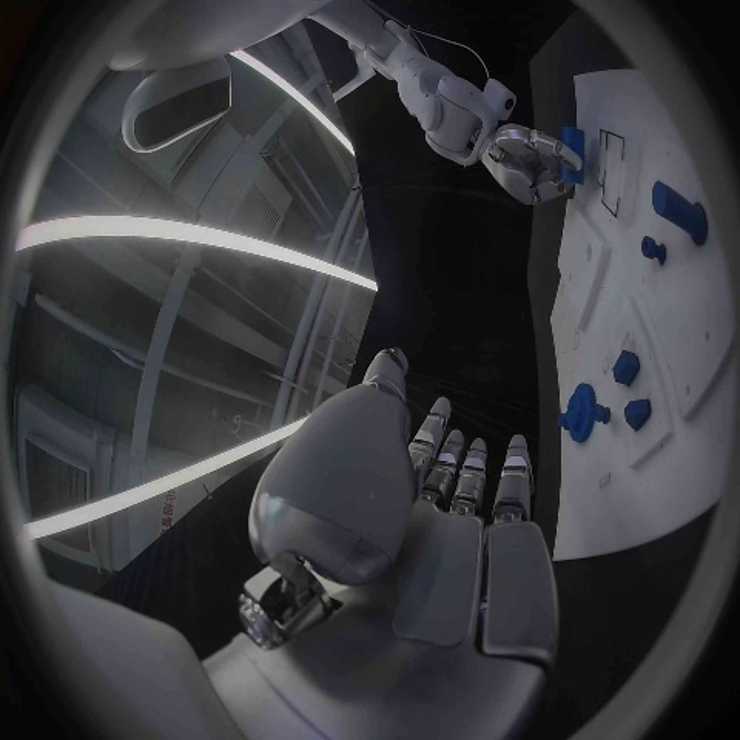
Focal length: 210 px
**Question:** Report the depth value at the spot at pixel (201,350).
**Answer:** 6.3 feet

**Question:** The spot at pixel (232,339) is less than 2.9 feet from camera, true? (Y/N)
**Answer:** N

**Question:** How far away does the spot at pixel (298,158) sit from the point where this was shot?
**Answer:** 8.0 feet

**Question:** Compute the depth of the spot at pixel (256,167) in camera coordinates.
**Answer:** 6.7 feet

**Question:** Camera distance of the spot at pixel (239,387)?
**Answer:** 7.7 feet

